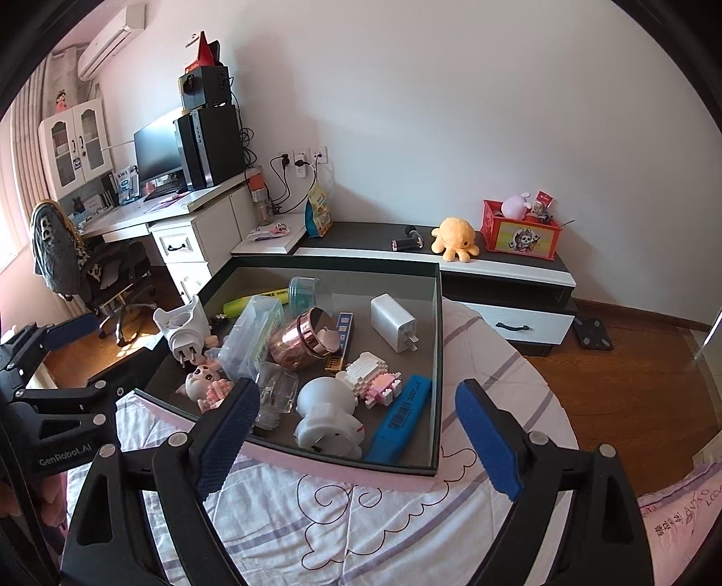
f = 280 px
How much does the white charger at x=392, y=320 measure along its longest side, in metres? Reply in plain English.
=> Lengthwise, the white charger at x=392, y=320 comes in at around 0.065 metres.
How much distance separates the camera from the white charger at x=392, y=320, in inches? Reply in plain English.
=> The white charger at x=392, y=320 lies at roughly 10.4 inches from the camera.
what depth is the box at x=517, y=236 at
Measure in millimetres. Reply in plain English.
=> Seen from the camera, the box at x=517, y=236 lies at a depth of 966 millimetres.
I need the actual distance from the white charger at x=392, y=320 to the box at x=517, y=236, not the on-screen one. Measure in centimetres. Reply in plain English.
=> A string stretched from the white charger at x=392, y=320 to the box at x=517, y=236 would measure 98.5 centimetres.
